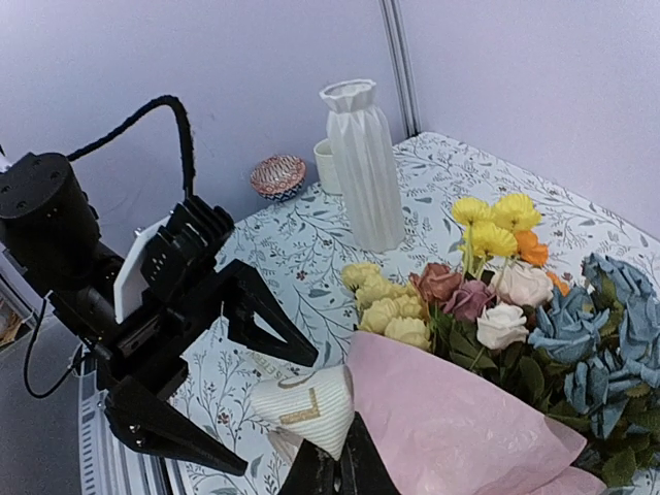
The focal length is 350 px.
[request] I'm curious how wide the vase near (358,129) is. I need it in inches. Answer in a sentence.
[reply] To grasp the vase near (358,129), the gripper must open about 2.9 inches.
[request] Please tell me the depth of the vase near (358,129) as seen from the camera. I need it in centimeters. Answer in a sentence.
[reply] In camera coordinates, the vase near (358,129) has a depth of 39.7 centimeters.
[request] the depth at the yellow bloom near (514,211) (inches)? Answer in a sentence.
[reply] Relative to the camera, the yellow bloom near (514,211) sits at a depth of 15.5 inches.
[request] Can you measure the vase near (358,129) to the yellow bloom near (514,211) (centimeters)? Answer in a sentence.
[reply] Taking depth into account, the vase near (358,129) and the yellow bloom near (514,211) are 21.6 centimeters apart.
